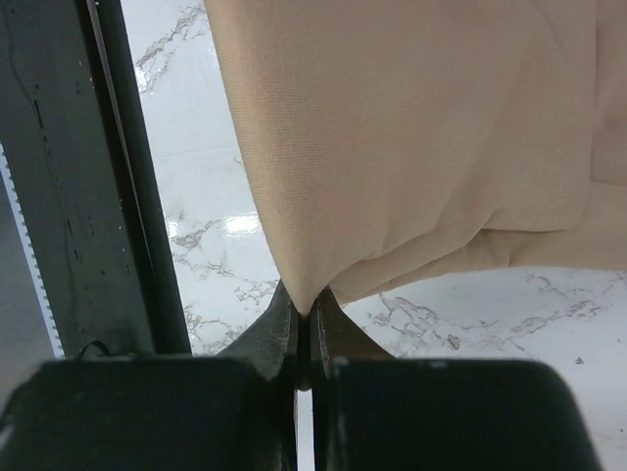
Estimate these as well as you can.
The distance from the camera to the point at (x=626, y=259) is 227 mm.
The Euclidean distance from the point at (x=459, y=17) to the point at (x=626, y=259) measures 175 mm.
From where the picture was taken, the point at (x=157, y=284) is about 349 mm away.
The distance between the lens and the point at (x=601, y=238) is 223 mm.
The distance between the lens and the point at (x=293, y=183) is 102 mm.
